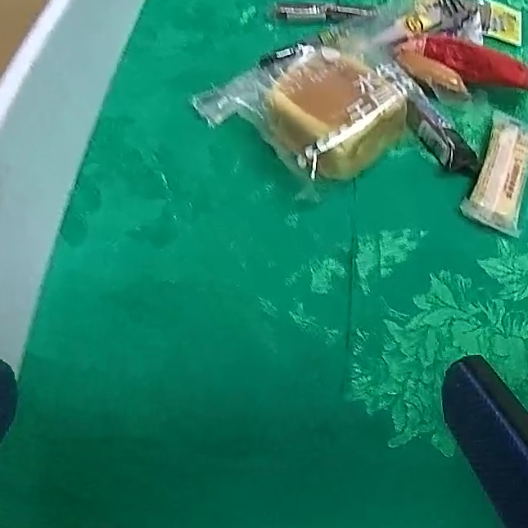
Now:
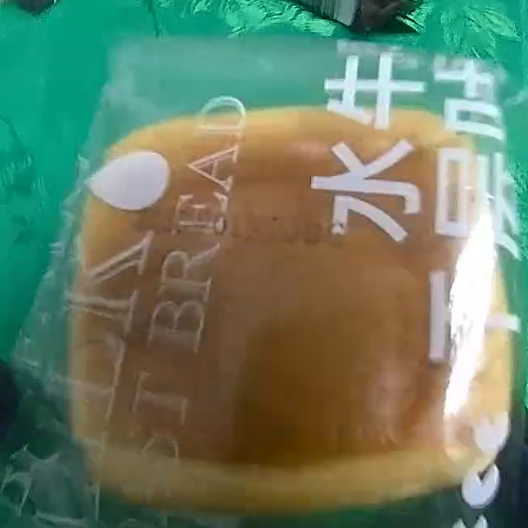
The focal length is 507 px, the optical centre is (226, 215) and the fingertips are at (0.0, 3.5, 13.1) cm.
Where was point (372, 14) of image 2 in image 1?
[456, 162]
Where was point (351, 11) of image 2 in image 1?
[446, 158]
